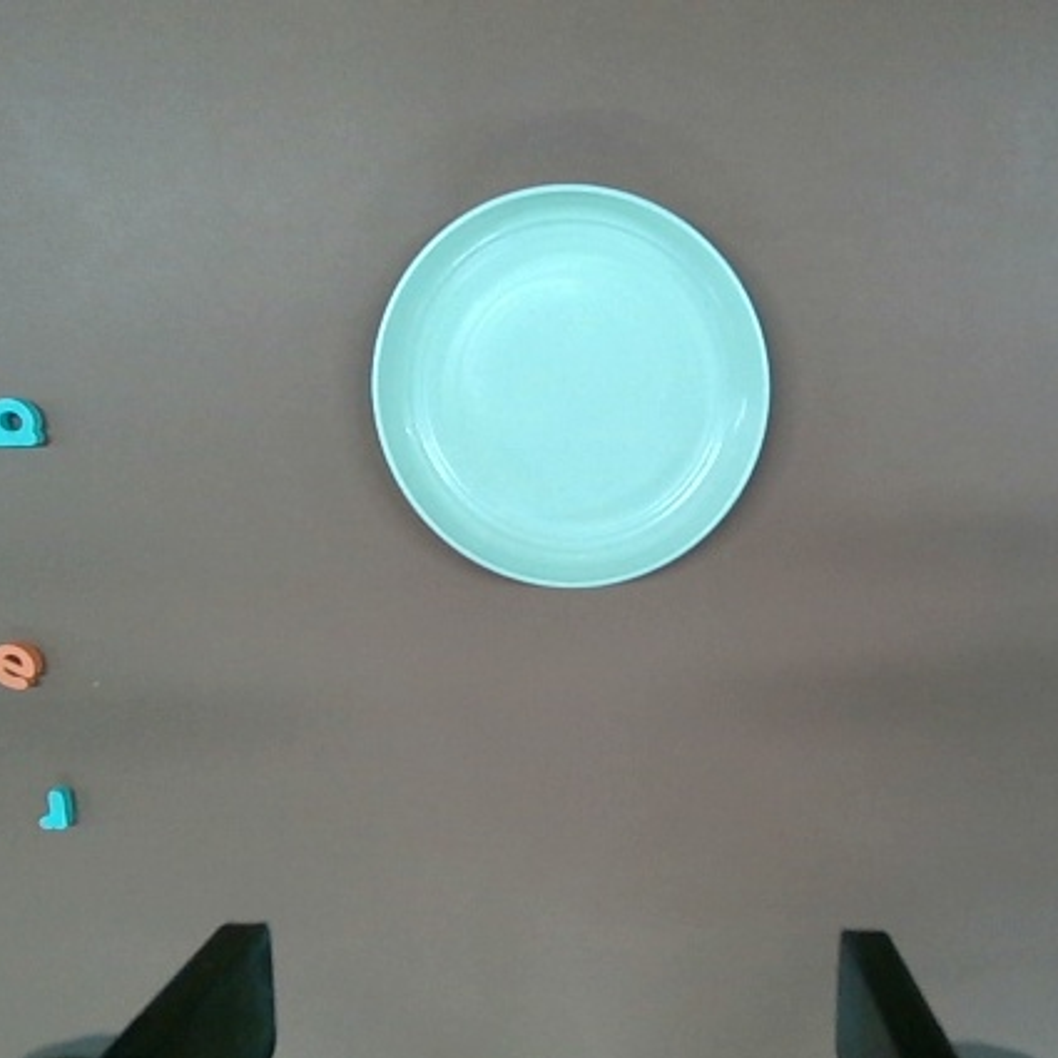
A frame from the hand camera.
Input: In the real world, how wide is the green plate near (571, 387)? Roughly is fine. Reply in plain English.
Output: I'd estimate 8 in.
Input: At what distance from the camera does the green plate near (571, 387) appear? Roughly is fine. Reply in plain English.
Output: Roughly 20 in from the viewpoint.
